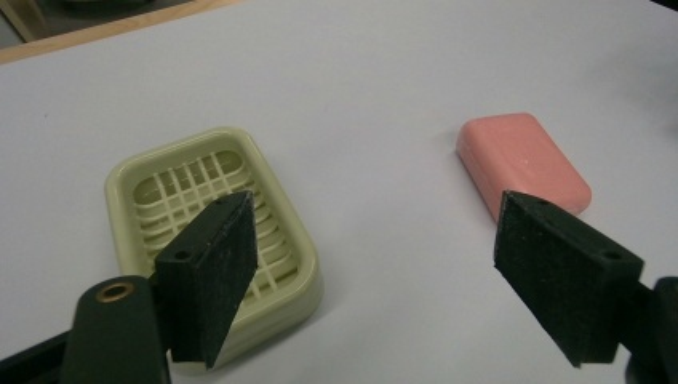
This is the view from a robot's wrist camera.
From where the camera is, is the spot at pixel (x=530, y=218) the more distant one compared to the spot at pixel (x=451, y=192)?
no
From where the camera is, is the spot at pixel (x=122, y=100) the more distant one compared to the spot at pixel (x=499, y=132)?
yes
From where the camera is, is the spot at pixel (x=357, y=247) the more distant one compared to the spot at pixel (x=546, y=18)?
no
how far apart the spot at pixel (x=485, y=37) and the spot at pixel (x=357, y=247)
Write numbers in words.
ten inches
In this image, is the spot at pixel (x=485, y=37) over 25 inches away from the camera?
no
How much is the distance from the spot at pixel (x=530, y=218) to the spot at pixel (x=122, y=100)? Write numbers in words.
twelve inches
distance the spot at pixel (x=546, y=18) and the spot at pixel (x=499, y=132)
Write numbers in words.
nine inches
